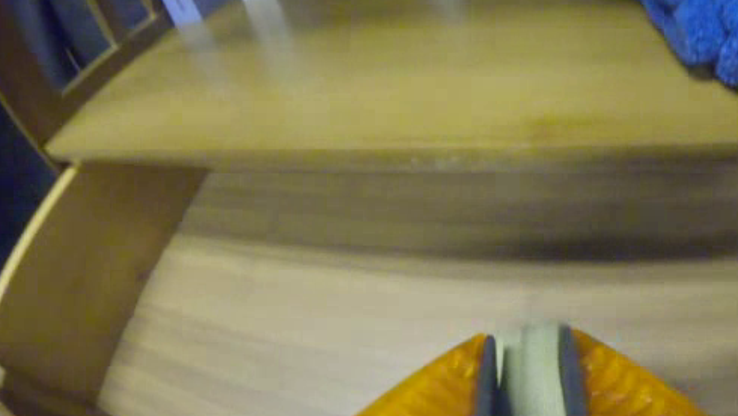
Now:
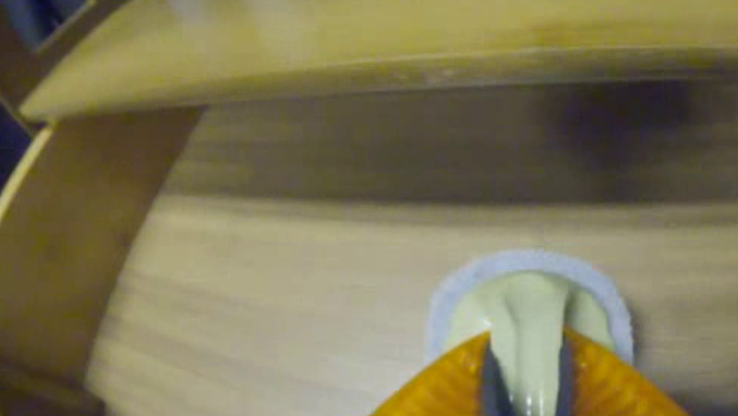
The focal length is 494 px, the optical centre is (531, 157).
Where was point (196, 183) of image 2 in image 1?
[211, 226]
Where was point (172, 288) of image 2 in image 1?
[187, 321]
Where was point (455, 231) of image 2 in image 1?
[453, 283]
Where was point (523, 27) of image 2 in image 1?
[515, 119]
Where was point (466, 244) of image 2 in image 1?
[462, 295]
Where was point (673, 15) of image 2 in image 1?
[646, 110]
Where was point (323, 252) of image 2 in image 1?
[333, 297]
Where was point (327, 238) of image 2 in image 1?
[337, 285]
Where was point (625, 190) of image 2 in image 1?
[607, 250]
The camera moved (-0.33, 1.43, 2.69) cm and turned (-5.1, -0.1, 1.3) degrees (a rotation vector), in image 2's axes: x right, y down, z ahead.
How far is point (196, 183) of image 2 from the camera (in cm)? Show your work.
Same point in image 1: (211, 226)
Lens distortion: too large to triangulate
Depth by eye ≈ 27.1 cm
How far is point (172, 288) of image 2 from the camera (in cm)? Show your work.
Same point in image 1: (187, 321)
Lens distortion: too large to triangulate
Depth by eye ≈ 21.8 cm
